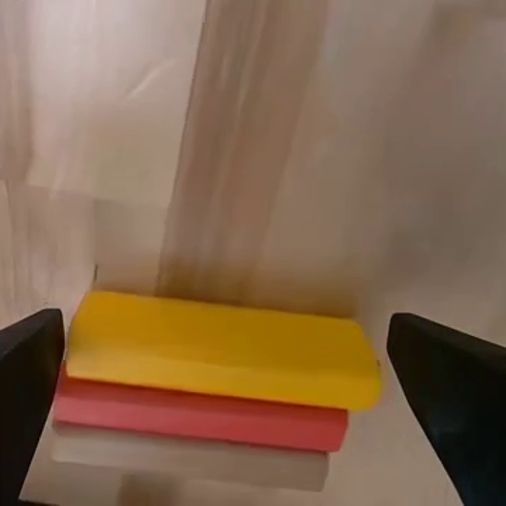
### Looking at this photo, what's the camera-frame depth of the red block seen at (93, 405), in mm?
113 mm from the camera.

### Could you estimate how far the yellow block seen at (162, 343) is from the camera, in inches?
Approximately 4.3 in.

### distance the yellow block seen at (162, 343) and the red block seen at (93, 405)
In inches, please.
My estimate is 0.9 in.

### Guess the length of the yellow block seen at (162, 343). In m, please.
0.076 m end to end.

